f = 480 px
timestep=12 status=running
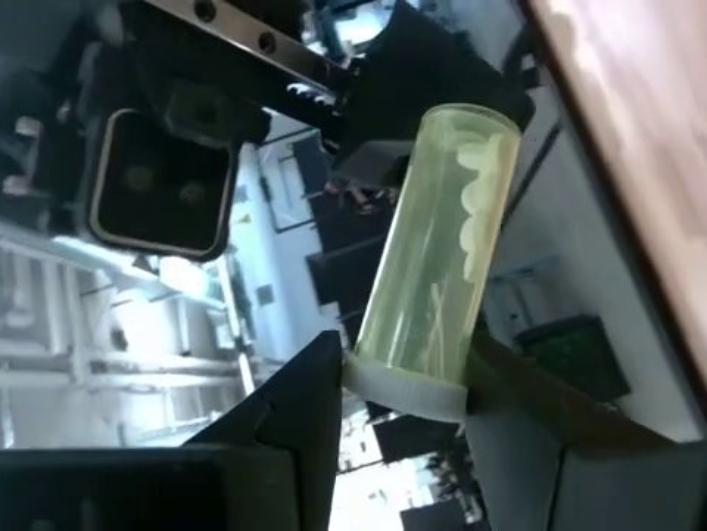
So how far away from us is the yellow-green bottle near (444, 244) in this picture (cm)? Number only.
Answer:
9.7
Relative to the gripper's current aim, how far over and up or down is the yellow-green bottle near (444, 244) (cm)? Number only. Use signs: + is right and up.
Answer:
(0.8, 2.7)
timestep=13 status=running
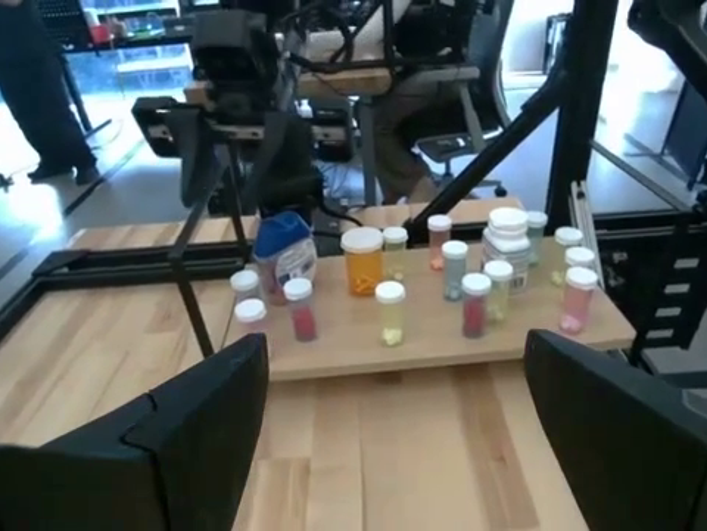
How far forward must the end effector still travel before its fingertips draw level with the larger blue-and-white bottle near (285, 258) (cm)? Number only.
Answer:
37.3
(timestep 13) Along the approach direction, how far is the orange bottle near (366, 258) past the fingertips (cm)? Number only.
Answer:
38.2
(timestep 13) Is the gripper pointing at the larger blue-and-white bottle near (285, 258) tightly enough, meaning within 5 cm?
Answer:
No
